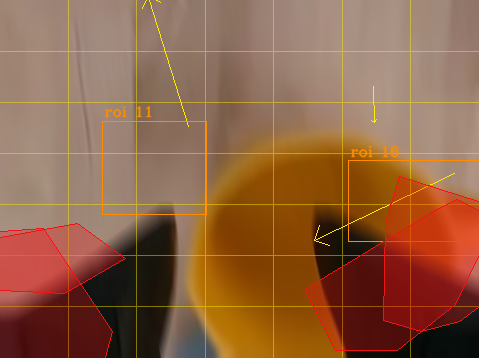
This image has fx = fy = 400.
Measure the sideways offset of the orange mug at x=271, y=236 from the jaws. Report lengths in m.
right by 0.022
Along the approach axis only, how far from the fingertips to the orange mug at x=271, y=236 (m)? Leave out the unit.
0.100
